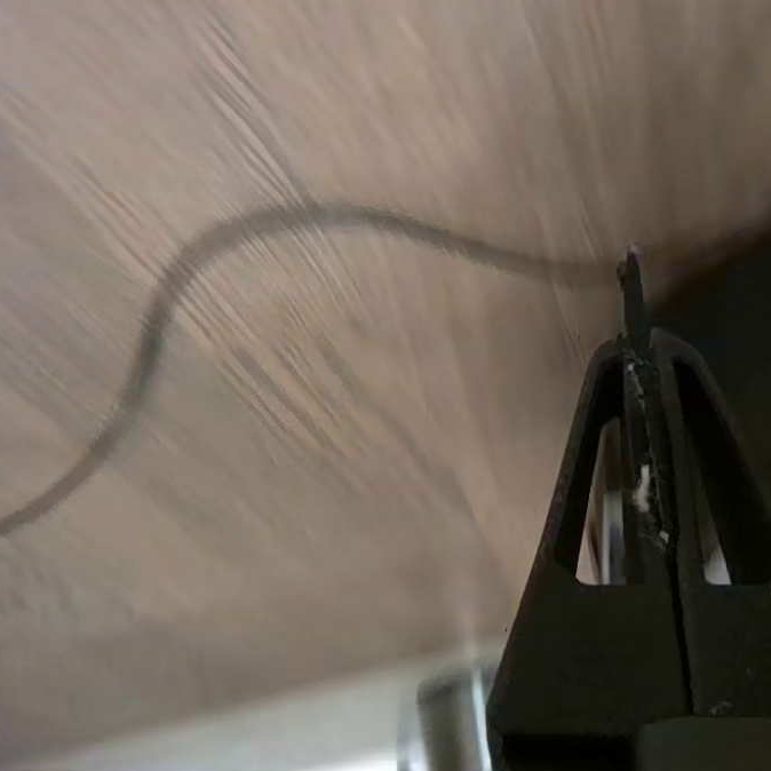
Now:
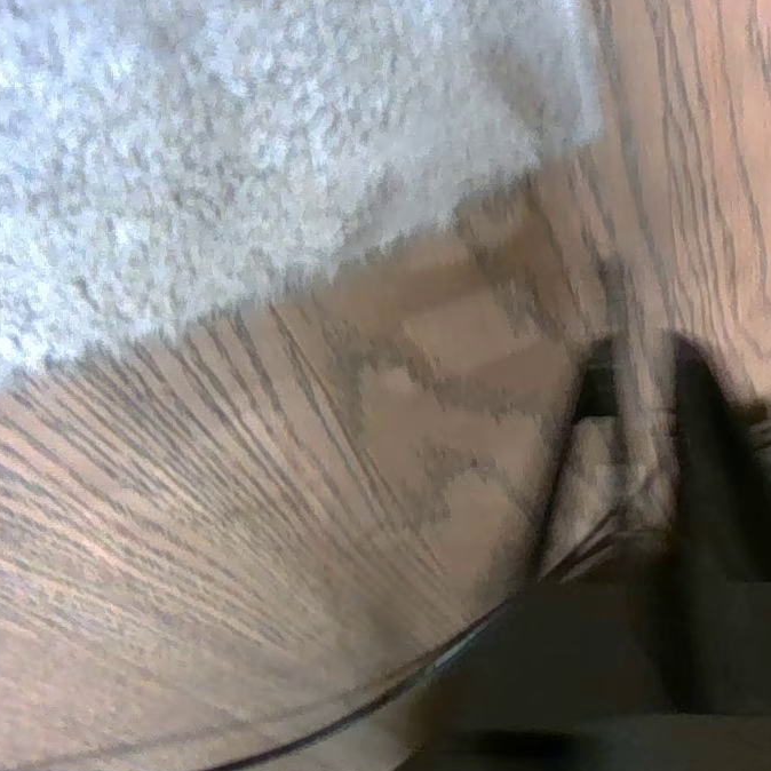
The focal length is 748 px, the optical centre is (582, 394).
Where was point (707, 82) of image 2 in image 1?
out of view
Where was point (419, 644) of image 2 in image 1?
[693, 256]
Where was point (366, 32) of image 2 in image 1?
out of view
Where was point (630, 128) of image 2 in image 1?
out of view
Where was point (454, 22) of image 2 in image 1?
out of view
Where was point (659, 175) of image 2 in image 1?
out of view
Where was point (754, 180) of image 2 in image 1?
out of view
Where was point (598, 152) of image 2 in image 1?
out of view
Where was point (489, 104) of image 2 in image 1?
out of view
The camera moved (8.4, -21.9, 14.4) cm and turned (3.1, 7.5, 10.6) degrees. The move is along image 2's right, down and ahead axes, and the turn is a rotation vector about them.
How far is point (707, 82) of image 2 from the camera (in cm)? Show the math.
Same point in image 1: out of view, so can't triangulate
Depth ≈ 23.3 cm
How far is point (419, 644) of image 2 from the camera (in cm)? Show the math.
Same point in image 1: (693, 256)
Lens distortion: small
With the camera's turn undone = (693, 256) rotated by (-3.1, -7.5, -10.6) degrees = (571, 290)
Shift in y = 290 - 644 = -354 px
Pixels from centre = 290 - 394 = -104 px
Depth = (focal length * move down - pixels from centre * move ahead) / shift = (748 * (-21.9) - (-104) * 14.4) / (-354) = (-16381.2 - (-1497.6)) / (-354) = -14883.6 / (-354) = 42.0 cm
